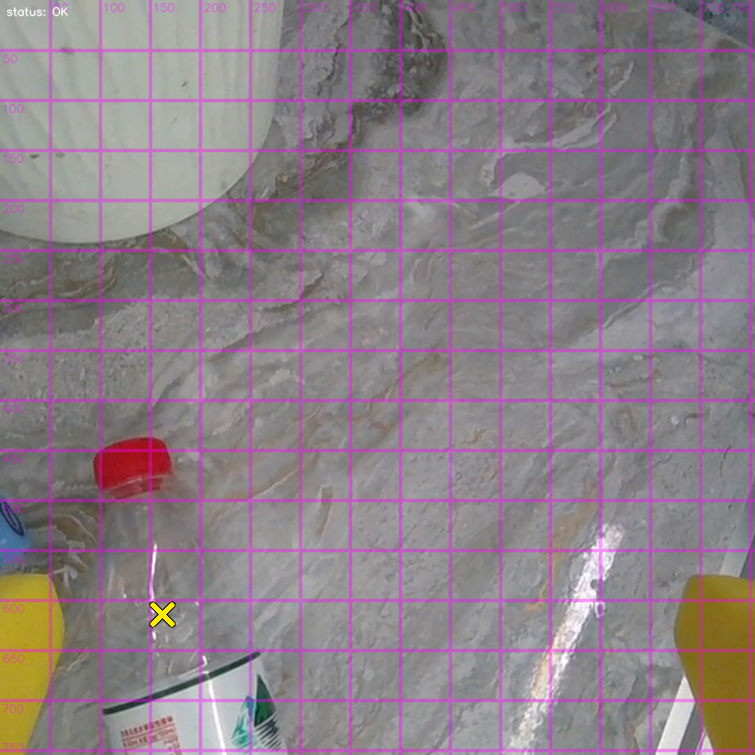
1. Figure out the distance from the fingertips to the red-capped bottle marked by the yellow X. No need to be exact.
20 cm
